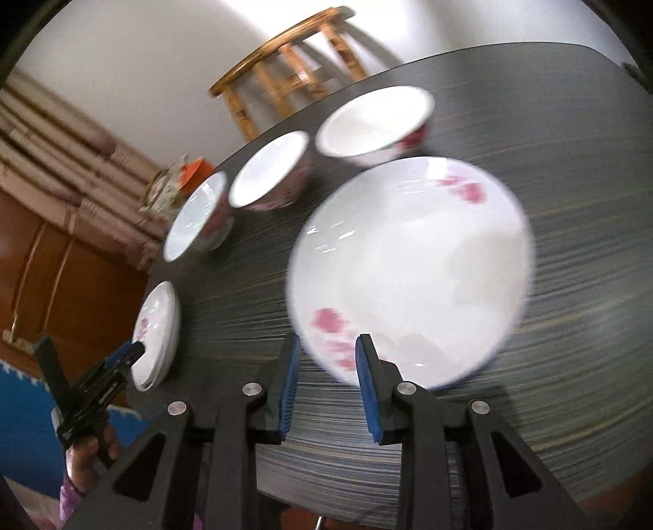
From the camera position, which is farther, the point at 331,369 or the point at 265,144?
the point at 265,144

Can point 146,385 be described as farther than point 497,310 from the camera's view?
Yes

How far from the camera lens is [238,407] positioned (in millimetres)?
66

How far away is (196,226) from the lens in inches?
14.56

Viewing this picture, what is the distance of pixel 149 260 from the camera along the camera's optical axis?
819 mm

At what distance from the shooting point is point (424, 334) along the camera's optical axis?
14.4 cm

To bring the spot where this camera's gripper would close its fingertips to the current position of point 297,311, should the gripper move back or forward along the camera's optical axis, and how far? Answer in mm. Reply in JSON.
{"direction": "forward", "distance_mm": 49}

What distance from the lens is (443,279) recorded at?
150 mm

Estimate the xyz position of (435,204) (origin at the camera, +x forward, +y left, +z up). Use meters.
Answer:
(0.163, -0.079, 0.052)

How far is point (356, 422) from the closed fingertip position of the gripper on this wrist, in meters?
0.07

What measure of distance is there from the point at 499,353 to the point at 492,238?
0.07 m

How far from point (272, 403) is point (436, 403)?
52mm

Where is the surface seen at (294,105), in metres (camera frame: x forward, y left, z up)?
(0.534, 0.080, 0.441)

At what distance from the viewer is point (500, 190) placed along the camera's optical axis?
0.404 feet

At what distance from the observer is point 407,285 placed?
164mm

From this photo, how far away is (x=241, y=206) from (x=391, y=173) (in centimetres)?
16.0

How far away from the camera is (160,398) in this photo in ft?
0.95

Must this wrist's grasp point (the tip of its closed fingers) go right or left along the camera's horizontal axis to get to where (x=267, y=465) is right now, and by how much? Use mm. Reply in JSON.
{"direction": "left", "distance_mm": 51}

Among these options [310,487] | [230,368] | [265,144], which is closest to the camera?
[310,487]

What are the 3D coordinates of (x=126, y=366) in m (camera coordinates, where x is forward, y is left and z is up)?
(0.204, 0.224, -0.102)

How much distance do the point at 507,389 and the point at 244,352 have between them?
0.22 meters

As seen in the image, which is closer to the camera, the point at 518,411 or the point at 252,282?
the point at 518,411

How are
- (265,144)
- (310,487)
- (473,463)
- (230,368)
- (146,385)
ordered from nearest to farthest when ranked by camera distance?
(473,463) → (310,487) → (230,368) → (146,385) → (265,144)

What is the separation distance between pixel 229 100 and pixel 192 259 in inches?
17.47

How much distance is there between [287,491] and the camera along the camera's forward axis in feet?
0.47

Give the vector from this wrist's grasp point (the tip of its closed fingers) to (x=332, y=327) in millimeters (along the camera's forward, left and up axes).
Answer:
(43, -4, 1)

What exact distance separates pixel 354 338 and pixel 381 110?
8.75 inches
